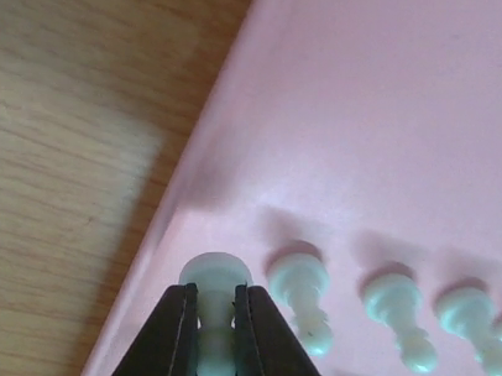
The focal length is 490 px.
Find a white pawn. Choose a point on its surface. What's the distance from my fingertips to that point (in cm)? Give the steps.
Where the fingertips would meet: pixel (217, 315), depth ≈ 9.5 cm
White pawn: pixel (390, 296), depth ≈ 12.9 cm
Forward = object depth − fingertip depth = 12.9 − 9.5 = 3.4 cm
Right of the fingertips ≈ 4.6 cm
Down from the fingertips ≈ 0.7 cm
Distance = √(forward² + right² + down²) = √(3.4² + 4.6² + 0.7²) = 5.8 cm
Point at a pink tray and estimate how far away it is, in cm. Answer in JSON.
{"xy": [409, 110], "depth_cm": 10.6}
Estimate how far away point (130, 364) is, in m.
0.062
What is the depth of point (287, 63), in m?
0.098
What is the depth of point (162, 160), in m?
0.111
